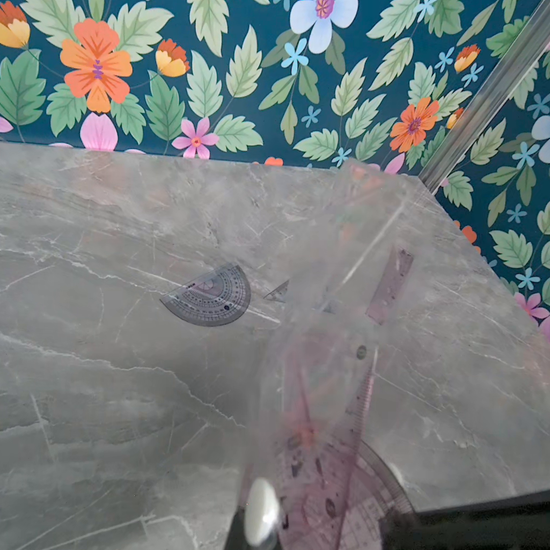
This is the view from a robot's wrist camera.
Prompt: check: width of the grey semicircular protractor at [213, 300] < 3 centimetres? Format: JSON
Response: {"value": false}

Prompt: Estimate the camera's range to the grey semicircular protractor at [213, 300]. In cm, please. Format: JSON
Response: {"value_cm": 36.0}

